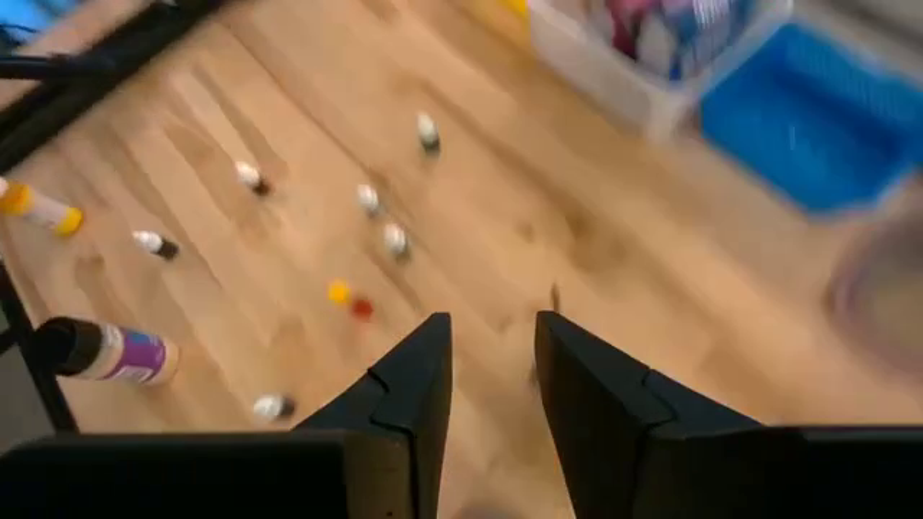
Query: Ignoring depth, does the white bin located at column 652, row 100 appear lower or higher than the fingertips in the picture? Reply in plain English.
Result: In the picture, the white bin located at column 652, row 100 appears higher than the fingertips.
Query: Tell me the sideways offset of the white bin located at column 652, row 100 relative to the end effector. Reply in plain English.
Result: The sideways correction needed to align the end effector with the white bin is 152 mm right.
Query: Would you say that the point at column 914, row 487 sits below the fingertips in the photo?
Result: Yes.
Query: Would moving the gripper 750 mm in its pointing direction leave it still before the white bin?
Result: no
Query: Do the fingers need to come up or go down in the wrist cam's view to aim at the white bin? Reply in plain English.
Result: To be aimed dead at the white bin, I should move in my camera view up.
